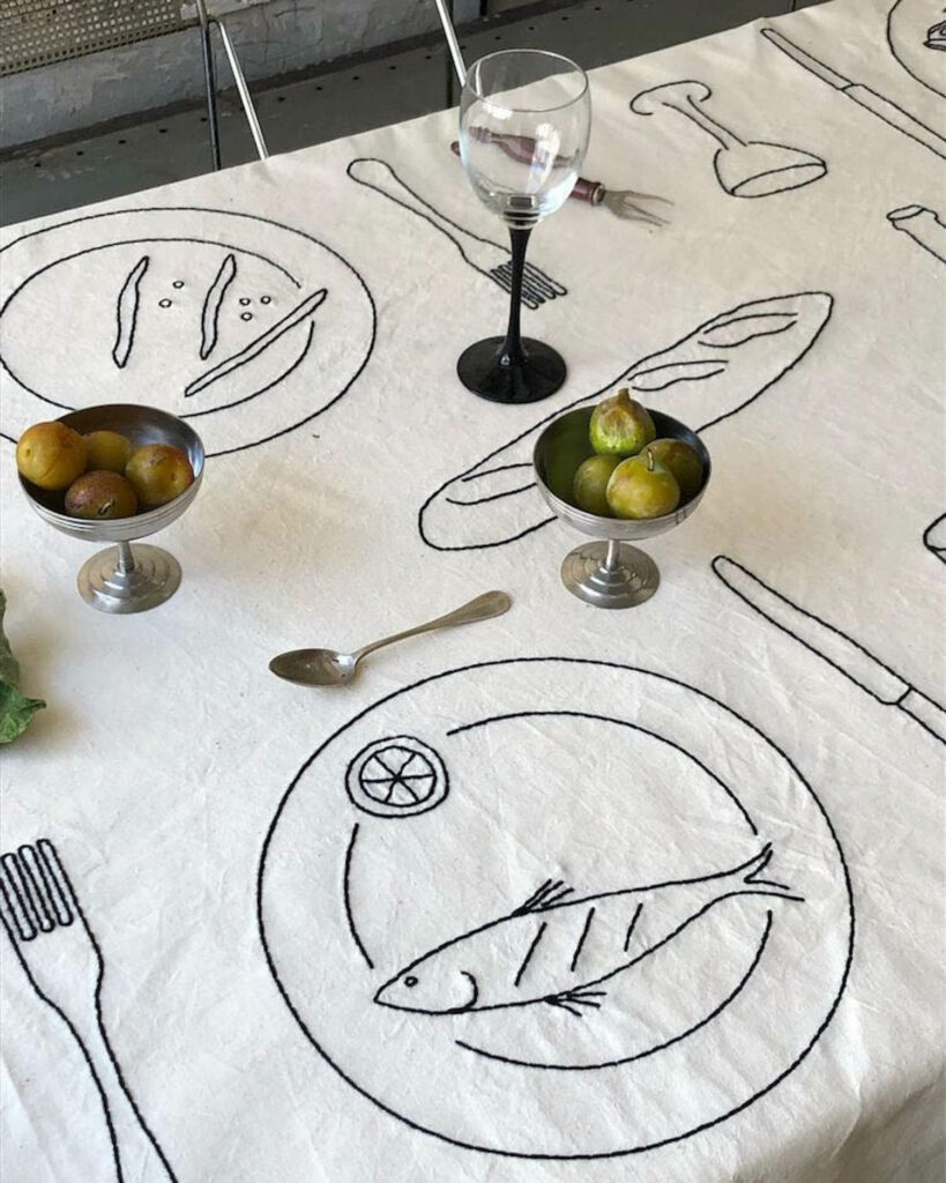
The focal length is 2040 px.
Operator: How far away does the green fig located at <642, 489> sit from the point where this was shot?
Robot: 103.3 centimetres.
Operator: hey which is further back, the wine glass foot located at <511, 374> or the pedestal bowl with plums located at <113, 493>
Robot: The wine glass foot is the more distant one.
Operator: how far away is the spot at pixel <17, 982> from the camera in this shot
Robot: Somewhere near 93.4 centimetres.
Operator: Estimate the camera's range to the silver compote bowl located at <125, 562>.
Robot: I'd estimate 108.4 centimetres.
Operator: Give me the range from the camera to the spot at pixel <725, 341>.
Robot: Roughly 127.1 centimetres from the viewpoint.
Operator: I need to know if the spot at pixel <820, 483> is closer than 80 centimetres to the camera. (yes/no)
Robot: no
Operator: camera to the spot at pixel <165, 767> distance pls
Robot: I'd say 101.3 centimetres.
